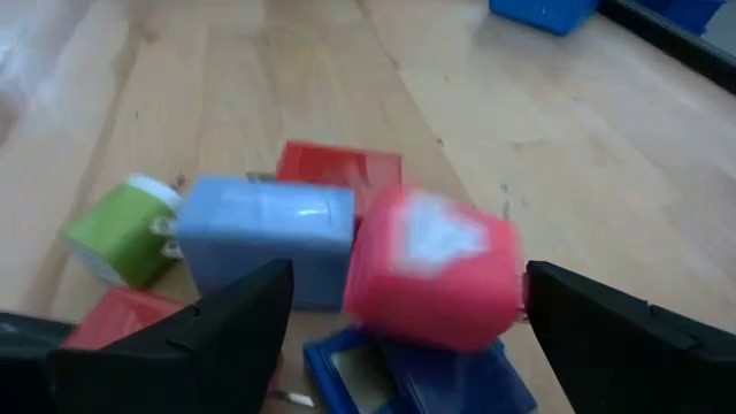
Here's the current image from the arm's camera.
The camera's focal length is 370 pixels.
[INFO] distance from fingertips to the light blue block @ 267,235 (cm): 4.4
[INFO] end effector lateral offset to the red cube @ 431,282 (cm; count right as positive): +0.4
